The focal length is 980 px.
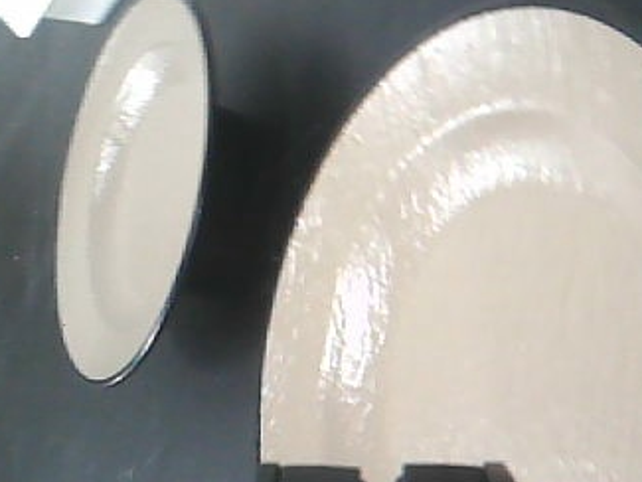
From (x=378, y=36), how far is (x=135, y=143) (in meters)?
0.18

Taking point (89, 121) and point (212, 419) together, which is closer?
point (212, 419)

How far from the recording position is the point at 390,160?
328 millimetres

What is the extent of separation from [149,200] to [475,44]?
283 mm

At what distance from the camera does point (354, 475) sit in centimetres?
11.1

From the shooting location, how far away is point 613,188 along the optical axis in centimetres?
24.6

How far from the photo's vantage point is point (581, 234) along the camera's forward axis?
259 millimetres

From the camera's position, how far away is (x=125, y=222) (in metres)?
0.55

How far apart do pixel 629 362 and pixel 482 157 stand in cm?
8.5

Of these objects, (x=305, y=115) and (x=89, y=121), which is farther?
(x=89, y=121)

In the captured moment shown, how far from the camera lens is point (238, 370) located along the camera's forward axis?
1.571 ft

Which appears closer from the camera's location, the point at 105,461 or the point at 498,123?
the point at 498,123

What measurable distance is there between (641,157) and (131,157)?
0.37m

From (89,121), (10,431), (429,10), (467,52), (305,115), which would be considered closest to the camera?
(467,52)

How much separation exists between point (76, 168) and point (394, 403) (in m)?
0.34

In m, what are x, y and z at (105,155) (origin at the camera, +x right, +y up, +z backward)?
(-0.123, 0.049, -0.575)

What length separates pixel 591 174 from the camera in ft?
0.83

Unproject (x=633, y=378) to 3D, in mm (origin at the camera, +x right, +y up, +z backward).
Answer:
(77, -34, -237)

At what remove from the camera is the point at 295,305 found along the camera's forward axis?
35.9 cm

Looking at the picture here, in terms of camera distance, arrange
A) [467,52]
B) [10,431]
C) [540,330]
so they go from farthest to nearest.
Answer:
[10,431], [467,52], [540,330]

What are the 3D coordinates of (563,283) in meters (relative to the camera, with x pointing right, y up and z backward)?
(0.067, -0.012, -0.264)

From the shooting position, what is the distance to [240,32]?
54.6 centimetres

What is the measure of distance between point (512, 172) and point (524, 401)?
6.7 cm
